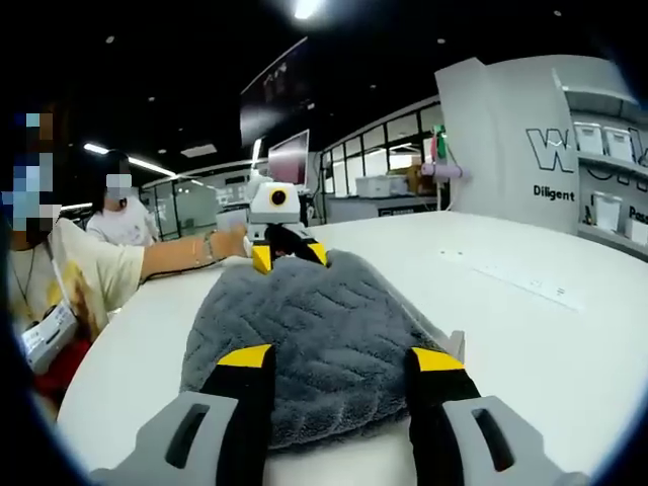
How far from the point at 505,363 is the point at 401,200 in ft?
7.68

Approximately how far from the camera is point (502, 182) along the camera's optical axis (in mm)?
1780

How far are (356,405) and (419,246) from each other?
380 millimetres

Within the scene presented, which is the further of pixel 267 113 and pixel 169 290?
pixel 267 113

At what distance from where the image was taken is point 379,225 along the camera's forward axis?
678mm

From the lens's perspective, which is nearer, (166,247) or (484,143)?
(166,247)

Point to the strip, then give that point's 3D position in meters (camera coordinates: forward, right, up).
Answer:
(516, 278), at (0.224, 0.256, -0.036)

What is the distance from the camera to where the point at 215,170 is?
5.45 meters

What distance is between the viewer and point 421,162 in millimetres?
3580

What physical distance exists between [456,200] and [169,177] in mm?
7337

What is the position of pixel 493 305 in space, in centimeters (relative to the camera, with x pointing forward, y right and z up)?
(18.1, 16.9, -5.6)

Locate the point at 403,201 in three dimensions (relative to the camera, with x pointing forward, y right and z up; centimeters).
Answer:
(228.4, 74.9, 58.1)

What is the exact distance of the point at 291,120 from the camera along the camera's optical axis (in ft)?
2.26

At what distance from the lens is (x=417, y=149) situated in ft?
11.83

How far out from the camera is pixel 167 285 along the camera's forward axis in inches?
12.29

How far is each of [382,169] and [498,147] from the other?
320.7 cm

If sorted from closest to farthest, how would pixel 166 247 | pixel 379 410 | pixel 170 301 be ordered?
1. pixel 379 410
2. pixel 170 301
3. pixel 166 247

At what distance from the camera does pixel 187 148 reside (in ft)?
12.66
